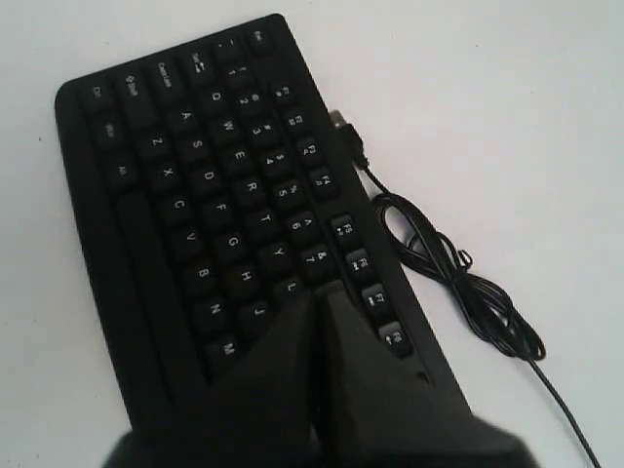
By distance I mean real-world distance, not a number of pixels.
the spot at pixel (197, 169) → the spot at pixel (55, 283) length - 9.3 centimetres
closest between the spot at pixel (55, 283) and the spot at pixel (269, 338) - the spot at pixel (269, 338)
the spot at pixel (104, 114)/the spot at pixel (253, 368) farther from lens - the spot at pixel (104, 114)
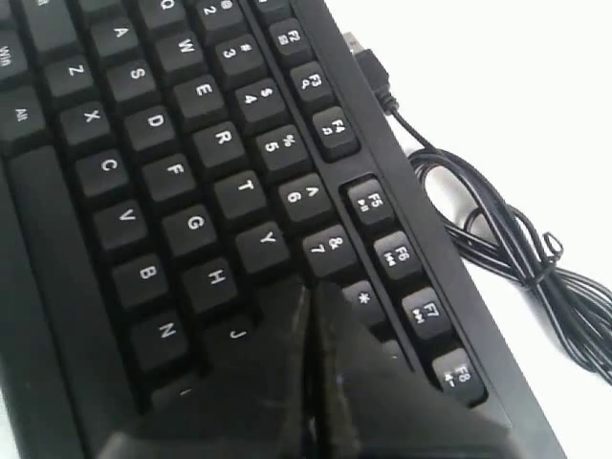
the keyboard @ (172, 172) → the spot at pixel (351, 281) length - 6.7 centimetres
